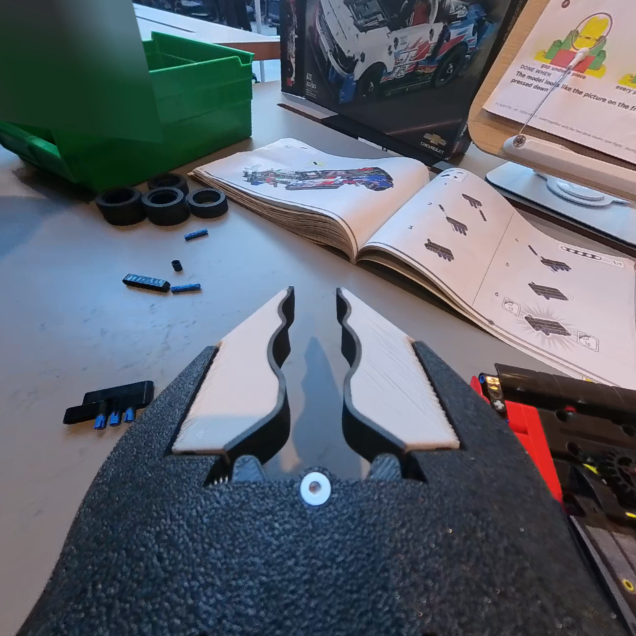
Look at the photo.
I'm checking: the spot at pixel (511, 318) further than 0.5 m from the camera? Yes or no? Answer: No
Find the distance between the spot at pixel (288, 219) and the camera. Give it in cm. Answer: 29.2 cm
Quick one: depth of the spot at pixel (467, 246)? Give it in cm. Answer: 26.5 cm
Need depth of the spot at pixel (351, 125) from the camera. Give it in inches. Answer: 20.8 in
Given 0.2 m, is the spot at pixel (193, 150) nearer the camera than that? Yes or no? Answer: No
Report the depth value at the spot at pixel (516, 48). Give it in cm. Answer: 30.7 cm
